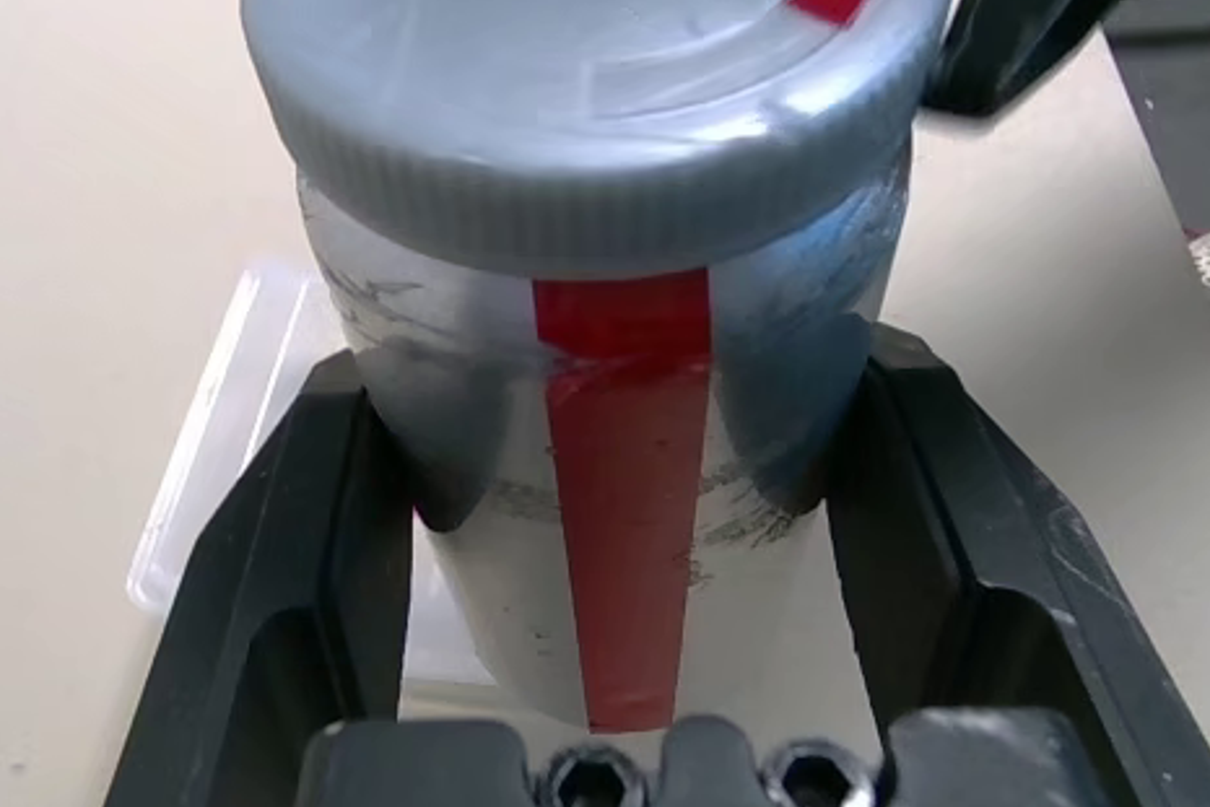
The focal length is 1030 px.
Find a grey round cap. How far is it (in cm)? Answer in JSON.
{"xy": [564, 40], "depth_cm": 6.7}
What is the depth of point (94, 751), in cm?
21.6
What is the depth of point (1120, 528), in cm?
24.3
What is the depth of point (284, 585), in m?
0.081
